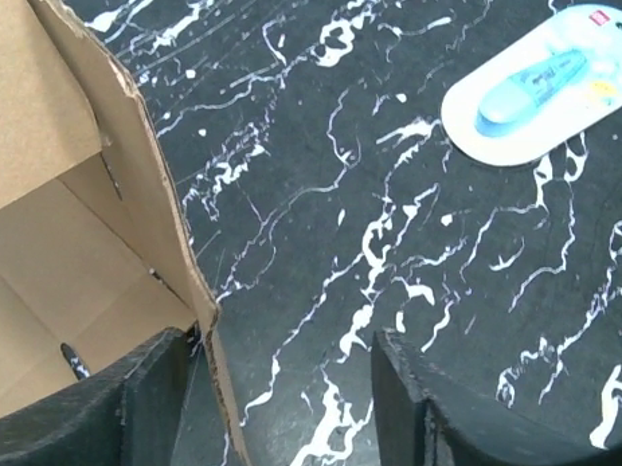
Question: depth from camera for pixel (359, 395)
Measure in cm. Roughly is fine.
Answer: Close to 28 cm.

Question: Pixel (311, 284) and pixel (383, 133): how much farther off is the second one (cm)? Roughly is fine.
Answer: Around 5 cm deeper.

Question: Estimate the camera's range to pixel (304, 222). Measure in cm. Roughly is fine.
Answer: Estimated at 33 cm.

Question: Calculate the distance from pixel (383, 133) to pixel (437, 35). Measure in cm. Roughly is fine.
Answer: Somewhere around 9 cm.

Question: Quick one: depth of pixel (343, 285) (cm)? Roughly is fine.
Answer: Around 31 cm.

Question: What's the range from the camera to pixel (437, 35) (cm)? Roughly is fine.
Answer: Close to 40 cm.

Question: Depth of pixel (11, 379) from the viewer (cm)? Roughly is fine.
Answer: Maybe 28 cm.

